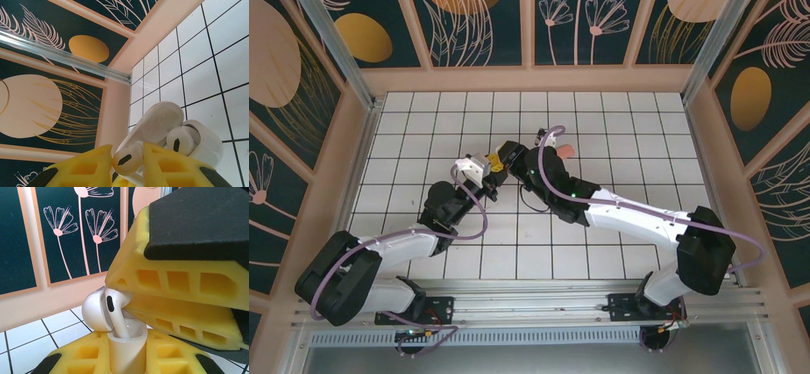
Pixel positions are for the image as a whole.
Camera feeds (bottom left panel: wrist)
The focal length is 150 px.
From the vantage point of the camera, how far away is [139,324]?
0.278ft

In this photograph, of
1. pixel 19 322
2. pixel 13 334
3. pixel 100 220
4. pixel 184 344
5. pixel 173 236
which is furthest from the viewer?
pixel 100 220

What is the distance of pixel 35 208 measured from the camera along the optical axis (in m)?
0.438

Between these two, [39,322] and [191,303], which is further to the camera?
[39,322]

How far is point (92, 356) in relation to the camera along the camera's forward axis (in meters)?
0.069

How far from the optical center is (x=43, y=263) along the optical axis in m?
0.489

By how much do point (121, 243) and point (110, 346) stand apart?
2.088ft

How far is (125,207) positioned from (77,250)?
0.278m

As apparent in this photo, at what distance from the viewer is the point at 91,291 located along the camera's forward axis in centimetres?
63.7

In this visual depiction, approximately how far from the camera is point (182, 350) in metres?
0.064

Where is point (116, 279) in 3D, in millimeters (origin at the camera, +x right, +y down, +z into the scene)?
(-3, -1, 70)

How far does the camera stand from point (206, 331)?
6.8cm

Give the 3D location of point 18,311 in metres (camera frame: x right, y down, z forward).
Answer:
(-0.328, 0.094, 0.475)

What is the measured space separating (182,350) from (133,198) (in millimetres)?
706

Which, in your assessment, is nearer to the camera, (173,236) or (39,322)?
(173,236)

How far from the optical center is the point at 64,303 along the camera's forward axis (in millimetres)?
569

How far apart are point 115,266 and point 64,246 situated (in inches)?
19.65
